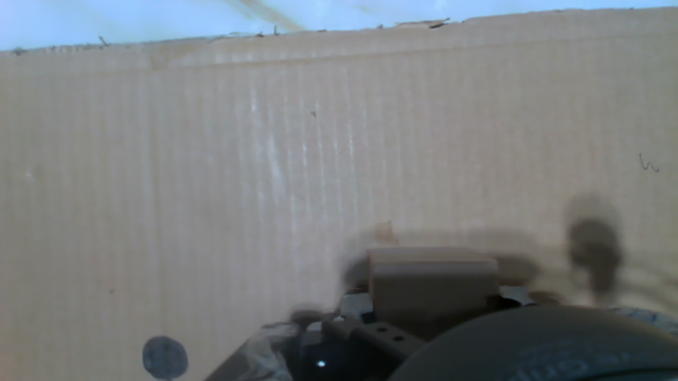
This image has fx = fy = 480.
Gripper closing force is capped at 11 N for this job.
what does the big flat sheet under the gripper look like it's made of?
corrugated cardboard
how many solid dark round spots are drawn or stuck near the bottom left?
one
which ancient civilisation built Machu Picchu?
the Inca
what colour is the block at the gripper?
The block is tan brown.
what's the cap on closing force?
Closing force is capped at 11 N.
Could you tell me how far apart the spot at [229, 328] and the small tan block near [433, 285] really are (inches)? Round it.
4 in
